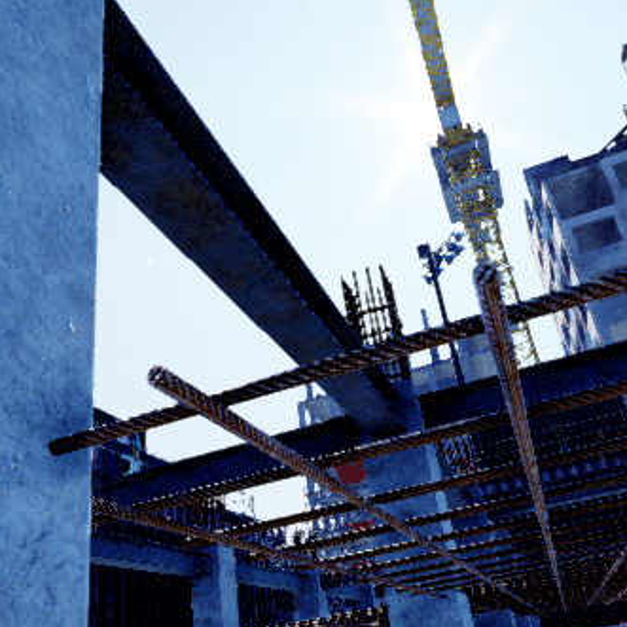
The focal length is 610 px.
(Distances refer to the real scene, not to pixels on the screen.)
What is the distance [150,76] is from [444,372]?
69234mm

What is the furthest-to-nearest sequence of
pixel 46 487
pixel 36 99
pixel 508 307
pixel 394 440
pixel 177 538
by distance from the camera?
pixel 177 538, pixel 36 99, pixel 394 440, pixel 46 487, pixel 508 307

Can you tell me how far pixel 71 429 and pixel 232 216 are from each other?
69.9 inches

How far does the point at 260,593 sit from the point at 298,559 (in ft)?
71.5

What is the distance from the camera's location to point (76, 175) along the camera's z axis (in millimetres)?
1512

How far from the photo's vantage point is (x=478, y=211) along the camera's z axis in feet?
194

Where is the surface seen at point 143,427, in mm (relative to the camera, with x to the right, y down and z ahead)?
(-297, 204, 1062)

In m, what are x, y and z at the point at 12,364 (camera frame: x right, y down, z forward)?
(-0.53, 0.10, 1.11)

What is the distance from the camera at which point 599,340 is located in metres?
38.5

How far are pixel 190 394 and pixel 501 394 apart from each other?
5218 mm

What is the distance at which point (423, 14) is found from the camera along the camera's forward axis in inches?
2342

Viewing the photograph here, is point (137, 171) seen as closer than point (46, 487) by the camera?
No

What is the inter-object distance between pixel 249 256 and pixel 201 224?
12.7 inches

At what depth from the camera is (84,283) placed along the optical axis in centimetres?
139

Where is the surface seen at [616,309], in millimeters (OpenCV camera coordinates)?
(19775, -94, 38787)

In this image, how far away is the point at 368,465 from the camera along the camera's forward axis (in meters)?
5.55

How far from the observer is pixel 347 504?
179 cm

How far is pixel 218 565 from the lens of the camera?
1092 centimetres

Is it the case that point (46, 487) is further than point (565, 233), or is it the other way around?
point (565, 233)

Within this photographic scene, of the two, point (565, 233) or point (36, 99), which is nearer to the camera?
point (36, 99)

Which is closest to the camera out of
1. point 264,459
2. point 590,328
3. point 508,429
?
point 264,459

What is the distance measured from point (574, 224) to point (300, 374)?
46.1 metres

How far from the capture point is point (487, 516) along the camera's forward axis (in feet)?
31.7
